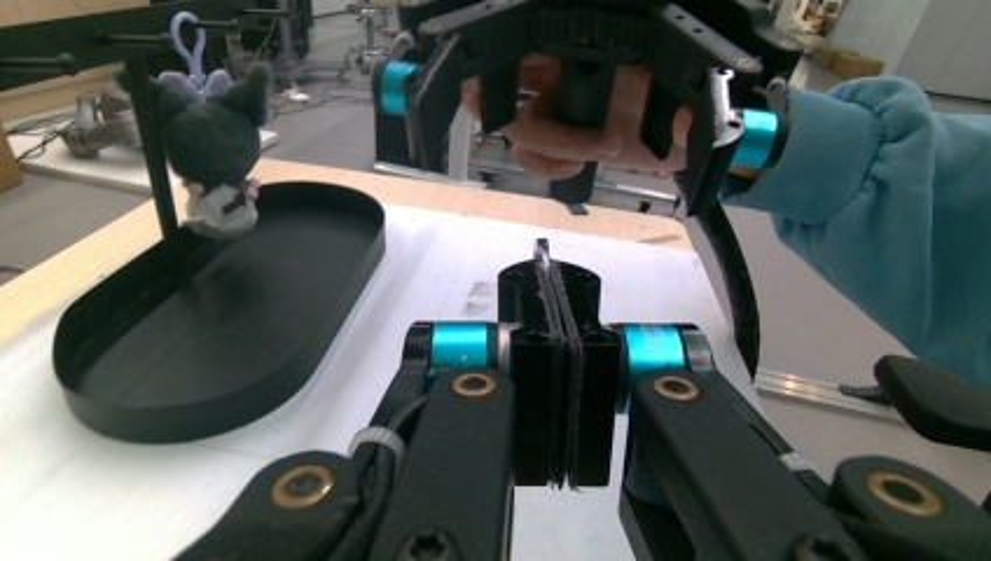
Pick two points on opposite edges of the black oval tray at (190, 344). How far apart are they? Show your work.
Actual size ≈ 23.7 cm
Opposite edges: (69, 401), (385, 238)
Size in pixels = √((385 - 69)² + (401 - 238)²) = 356 px
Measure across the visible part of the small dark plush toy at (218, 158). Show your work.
Actual size ≈ 11.6 cm
Opposite edges: (210, 73), (227, 236)
Size in pixels = √((227 - 210)² + (236 - 73)²) = 164 px
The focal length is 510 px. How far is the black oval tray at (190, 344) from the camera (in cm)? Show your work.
Depth = focal length × actual size / size in pixels = 510 × 23.7 / 356 = 34.0 cm
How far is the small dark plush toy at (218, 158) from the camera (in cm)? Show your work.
Depth = focal length × actual size / size in pixels = 510 × 11.6 / 164 = 36.1 cm
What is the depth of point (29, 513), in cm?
24.1
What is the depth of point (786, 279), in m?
1.83
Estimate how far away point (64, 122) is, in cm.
220.1
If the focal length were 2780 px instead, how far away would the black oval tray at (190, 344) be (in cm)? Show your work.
Depth = focal length × actual size / size in pixels = 2780 × 23.7 / 356 = 185.1 cm
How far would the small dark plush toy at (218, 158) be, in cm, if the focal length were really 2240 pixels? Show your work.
Depth = focal length × actual size / size in pixels = 2240 × 11.6 / 164 = 158.4 cm
